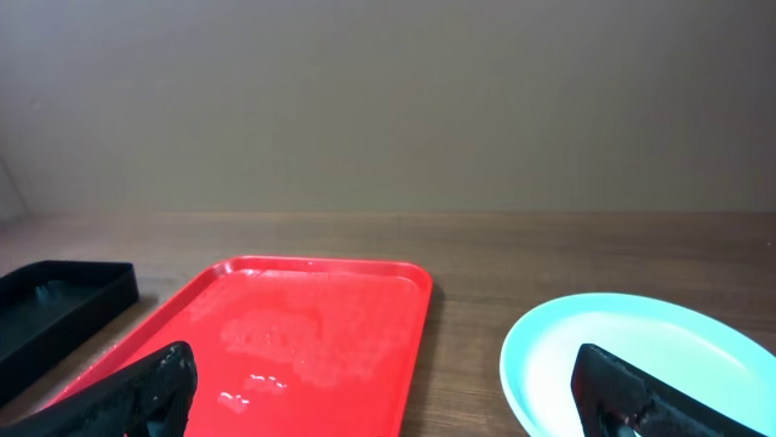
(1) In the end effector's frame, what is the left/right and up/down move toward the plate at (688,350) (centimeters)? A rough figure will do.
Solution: Right: 25 centimeters / down: 16 centimeters.
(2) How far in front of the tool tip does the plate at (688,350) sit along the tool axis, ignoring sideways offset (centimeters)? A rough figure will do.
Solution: Roughly 17 centimeters.
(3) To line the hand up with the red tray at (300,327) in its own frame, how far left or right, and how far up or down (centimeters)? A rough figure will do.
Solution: Left: 9 centimeters / down: 20 centimeters.
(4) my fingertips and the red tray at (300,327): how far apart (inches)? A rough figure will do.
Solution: Roughly 13 inches.
